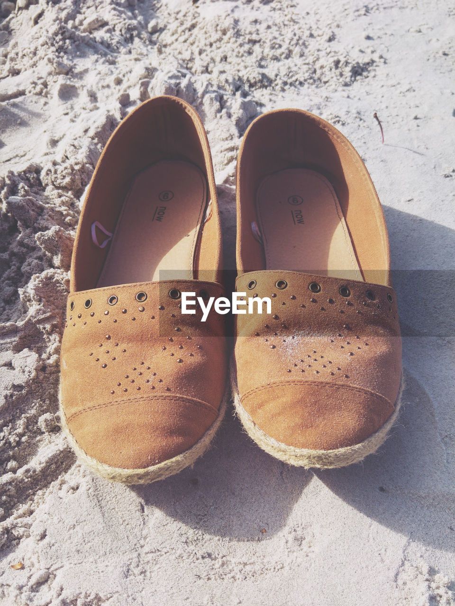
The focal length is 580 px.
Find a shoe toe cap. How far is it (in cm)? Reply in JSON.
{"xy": [140, 430], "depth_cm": 29.5}
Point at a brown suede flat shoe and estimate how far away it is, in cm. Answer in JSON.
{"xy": [140, 297], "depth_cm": 32.8}
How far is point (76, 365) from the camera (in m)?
0.32
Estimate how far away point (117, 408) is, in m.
0.30
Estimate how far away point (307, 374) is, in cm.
30.7
